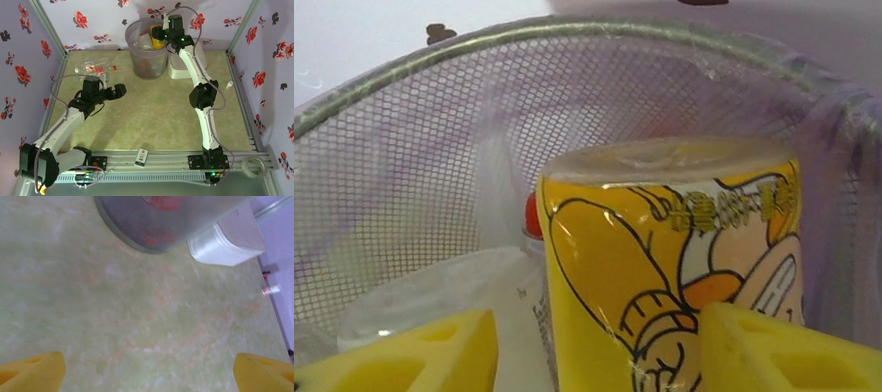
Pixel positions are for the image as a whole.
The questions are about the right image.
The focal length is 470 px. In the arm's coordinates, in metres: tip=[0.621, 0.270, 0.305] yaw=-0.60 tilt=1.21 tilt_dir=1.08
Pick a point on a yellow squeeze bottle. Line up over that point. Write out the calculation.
Yellow squeeze bottle: at (669, 241)
Where the gripper would land: (597, 327)
Gap right in the image ≈ 0.018 m
Gap up in the image ≈ 0.011 m
Image right, in the arm's axes = (cos(yaw), sin(yaw)) = (cos(-0.60), sin(-0.60)) = (0.825, -0.565)
Image up, in the arm's axes = (-sin(yaw), cos(yaw)) = (0.565, 0.825)
Move = gap right * image right + gap up * image up = 0.018 * (0.825, -0.565) + 0.011 * (0.565, 0.825) = (0.021, -0.001) m
Goal = tip + move = (0.621, 0.270) + (0.021, -0.001) = (0.642, 0.269) m
Distance to move = sqrt(0.021^2 + (-0.001)^2) = 0.021 m
Lined up to begin with (within 0.02 m)? 0.021 >= 0.02, so no
